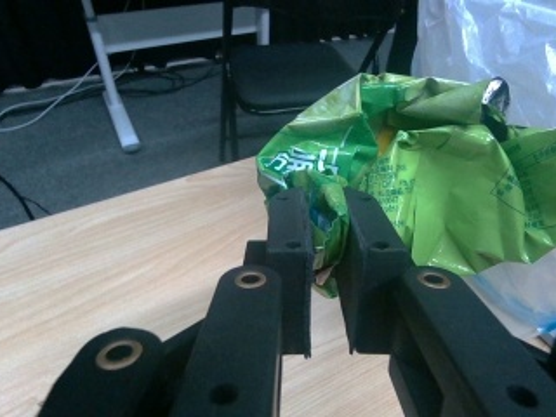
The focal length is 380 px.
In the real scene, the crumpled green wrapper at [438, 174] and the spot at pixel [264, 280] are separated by 8.2 cm, point to point.
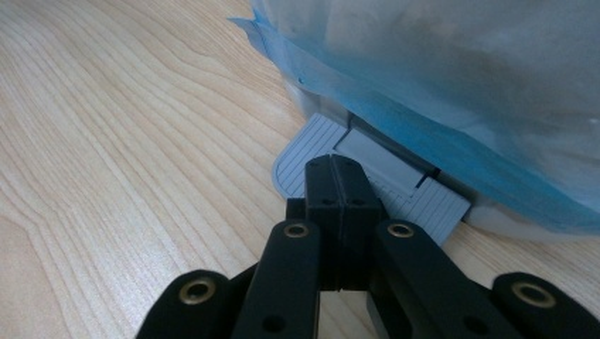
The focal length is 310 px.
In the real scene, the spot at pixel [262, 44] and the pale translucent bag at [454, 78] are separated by 6.9 cm, point to point.
